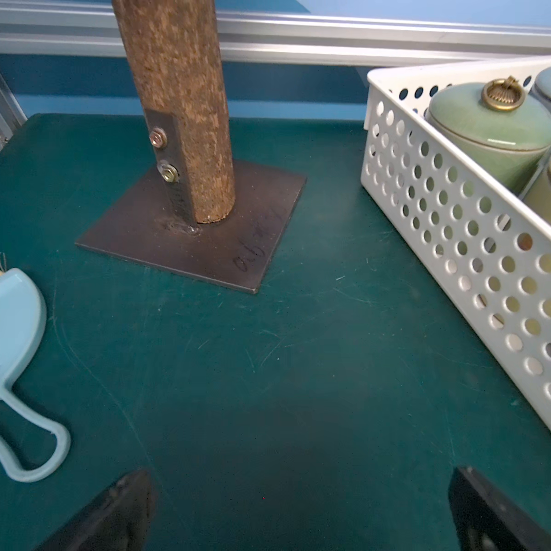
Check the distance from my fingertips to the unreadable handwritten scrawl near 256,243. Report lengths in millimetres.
166
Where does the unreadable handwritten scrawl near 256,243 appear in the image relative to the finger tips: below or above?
above
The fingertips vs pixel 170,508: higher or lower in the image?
higher
